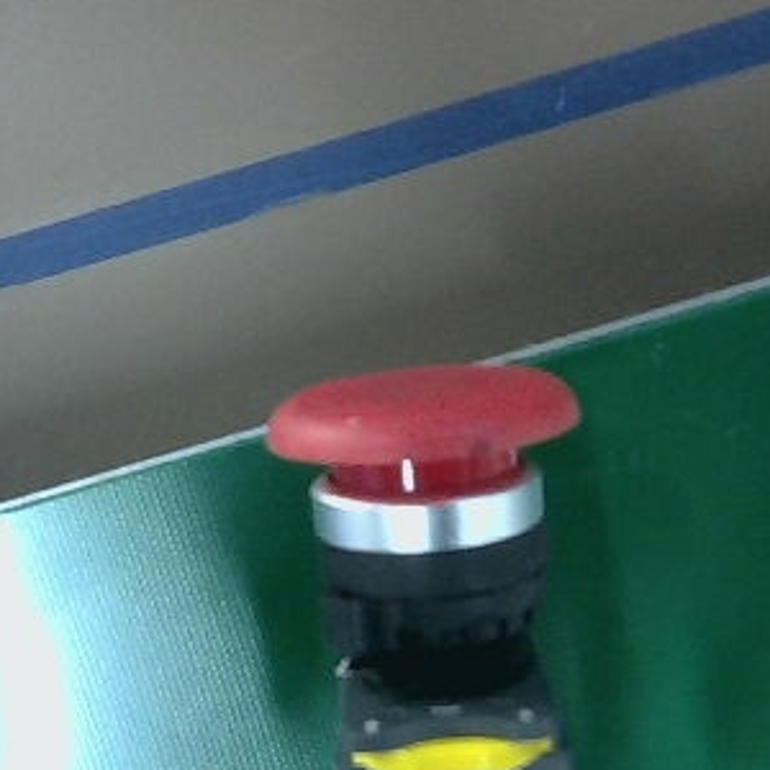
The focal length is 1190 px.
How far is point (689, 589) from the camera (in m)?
0.172
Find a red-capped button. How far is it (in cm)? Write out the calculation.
Pixel: (440, 429)
Opposite edges: (270, 431), (568, 431)
Apparent size = 568 - 270 = 298 px
Physical size ≈ 4.0 cm
Depth = focal length · physical size / apparent size = 1190 · 4.0 / 298 = 16.0 cm
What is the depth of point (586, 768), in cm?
17.6
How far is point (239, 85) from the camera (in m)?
0.235
